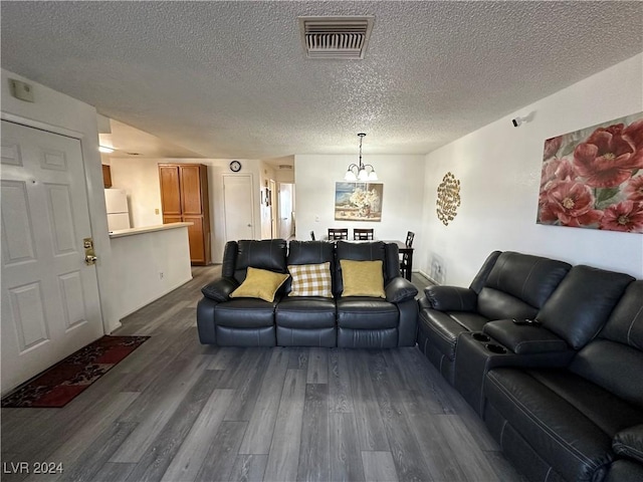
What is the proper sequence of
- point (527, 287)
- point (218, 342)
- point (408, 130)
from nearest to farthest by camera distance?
1. point (527, 287)
2. point (218, 342)
3. point (408, 130)

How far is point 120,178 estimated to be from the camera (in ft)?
19.9

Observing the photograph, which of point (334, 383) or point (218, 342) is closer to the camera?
point (334, 383)

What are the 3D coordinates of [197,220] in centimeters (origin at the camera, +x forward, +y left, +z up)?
(584, 275, 46)

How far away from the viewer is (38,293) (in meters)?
2.22

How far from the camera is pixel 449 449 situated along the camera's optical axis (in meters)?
1.57

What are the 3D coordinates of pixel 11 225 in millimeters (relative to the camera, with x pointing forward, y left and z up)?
(2047, 2413, 121)

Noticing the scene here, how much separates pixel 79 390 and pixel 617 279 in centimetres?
384

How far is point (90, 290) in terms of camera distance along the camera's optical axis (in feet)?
8.98

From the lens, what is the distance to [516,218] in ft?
9.11

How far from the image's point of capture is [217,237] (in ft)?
21.1

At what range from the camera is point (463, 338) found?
6.19 feet

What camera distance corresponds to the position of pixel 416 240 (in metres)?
5.71

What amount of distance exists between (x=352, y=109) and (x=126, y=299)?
3.62 meters

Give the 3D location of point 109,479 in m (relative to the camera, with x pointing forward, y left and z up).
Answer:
(1.38, 1.12, -1.25)

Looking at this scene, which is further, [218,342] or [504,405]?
[218,342]

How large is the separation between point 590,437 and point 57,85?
4184 mm

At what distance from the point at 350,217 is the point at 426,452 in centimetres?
445

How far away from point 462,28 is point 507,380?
1.98 metres

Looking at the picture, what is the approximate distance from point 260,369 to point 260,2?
2.55 m

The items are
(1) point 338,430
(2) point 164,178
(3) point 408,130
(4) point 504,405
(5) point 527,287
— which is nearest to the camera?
(4) point 504,405

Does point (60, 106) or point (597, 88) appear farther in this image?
point (60, 106)

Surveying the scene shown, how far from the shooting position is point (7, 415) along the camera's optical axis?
1.79m
